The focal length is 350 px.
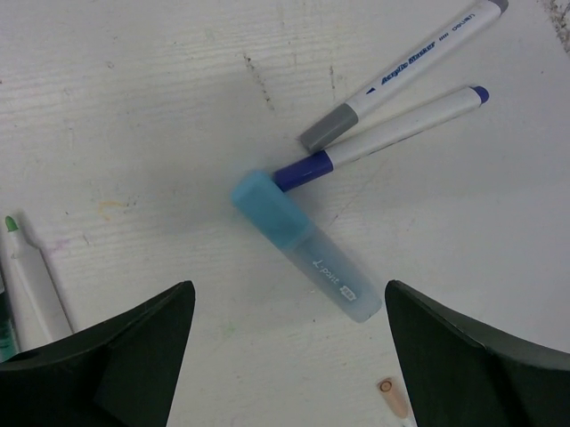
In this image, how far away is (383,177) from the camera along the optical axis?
0.20m

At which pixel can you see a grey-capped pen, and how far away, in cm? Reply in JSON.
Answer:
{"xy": [401, 72], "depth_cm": 18.3}

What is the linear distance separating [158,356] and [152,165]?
10.9 centimetres

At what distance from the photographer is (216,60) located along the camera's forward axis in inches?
6.71

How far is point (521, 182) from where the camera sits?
0.716 feet

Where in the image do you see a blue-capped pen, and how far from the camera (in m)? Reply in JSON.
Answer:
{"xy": [383, 133], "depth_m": 0.191}

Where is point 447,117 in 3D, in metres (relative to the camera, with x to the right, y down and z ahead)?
(0.086, -0.056, 0.194)

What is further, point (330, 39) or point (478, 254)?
point (478, 254)

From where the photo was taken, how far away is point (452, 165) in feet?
0.68

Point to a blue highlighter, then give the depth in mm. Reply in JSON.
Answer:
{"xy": [325, 271], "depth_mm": 202}

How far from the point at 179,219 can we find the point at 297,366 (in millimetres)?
131

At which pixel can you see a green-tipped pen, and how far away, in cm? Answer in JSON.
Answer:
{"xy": [31, 268], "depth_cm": 18.9}

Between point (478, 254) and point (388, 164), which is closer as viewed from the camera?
point (388, 164)

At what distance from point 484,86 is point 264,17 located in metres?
0.12

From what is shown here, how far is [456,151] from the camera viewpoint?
0.20m

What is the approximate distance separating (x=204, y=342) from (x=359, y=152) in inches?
5.99

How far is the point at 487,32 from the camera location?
184mm

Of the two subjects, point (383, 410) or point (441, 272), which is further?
point (383, 410)

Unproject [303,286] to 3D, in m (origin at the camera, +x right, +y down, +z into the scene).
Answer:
(0.007, 0.042, 0.221)

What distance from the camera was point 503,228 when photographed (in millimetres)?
228

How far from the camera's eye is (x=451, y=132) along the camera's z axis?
7.89 inches
